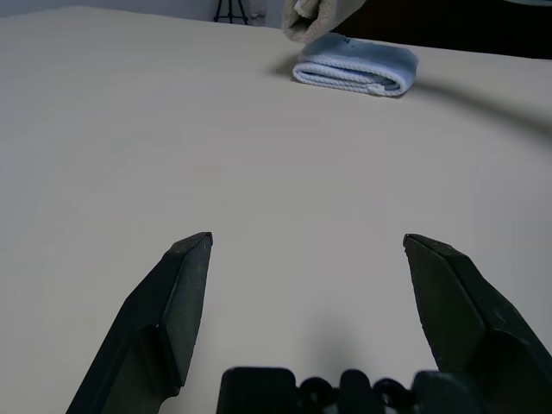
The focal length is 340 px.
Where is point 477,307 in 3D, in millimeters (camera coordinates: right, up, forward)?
(45, -22, 76)

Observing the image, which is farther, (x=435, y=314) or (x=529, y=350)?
(x=435, y=314)

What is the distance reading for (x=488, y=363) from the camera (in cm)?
7.2

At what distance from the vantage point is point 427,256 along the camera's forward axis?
10.2 cm

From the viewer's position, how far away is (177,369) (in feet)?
0.273

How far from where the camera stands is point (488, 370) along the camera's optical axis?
73mm

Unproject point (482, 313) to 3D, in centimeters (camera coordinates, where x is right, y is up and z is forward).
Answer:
(4.5, -2.3, 7.3)

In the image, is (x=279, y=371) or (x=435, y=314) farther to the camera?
(x=435, y=314)

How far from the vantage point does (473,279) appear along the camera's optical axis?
8.5cm

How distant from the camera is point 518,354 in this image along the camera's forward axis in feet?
0.216

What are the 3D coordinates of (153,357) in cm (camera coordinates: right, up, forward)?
(-2.9, -3.5, 7.8)

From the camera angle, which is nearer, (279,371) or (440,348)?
(279,371)

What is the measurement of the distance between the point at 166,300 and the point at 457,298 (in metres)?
0.072

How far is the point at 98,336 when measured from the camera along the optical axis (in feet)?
0.653

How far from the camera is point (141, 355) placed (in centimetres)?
7.4

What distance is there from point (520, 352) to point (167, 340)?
0.075m

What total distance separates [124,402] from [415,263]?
0.090 metres

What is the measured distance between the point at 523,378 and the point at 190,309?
8.0 centimetres

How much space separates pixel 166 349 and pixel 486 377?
0.239 feet

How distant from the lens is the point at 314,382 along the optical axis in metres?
0.062
